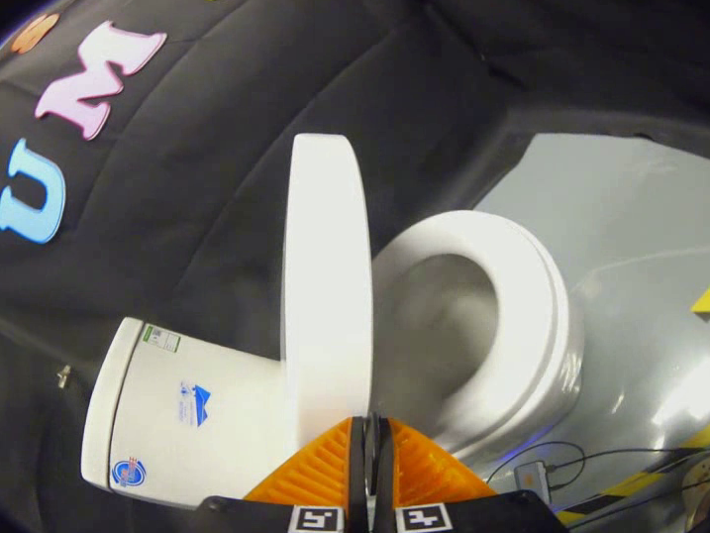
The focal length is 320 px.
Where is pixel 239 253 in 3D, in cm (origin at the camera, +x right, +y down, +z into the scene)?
(-31.6, -4.5, 84.8)

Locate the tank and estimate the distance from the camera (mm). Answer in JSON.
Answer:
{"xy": [174, 413], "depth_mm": 359}

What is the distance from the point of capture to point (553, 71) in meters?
0.57

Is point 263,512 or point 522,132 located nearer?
point 263,512

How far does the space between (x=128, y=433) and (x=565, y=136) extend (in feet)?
3.97

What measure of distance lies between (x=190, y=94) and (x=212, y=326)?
2.542 feet

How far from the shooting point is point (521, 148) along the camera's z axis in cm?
83.8

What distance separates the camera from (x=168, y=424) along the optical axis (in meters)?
0.34

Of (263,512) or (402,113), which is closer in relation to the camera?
(263,512)

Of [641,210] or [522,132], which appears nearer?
[641,210]

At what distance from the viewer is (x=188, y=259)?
815 millimetres

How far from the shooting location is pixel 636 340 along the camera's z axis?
384 mm

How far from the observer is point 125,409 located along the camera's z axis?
312 millimetres

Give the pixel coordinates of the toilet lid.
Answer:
(326, 284)

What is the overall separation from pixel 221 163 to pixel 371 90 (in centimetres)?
41.3

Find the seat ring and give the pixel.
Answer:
(521, 304)

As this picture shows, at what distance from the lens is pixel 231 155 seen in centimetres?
69.5

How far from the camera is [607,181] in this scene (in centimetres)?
57.4

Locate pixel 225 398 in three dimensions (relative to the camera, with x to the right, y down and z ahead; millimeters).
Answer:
(-202, 227, 430)

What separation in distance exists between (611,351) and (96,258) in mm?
1252
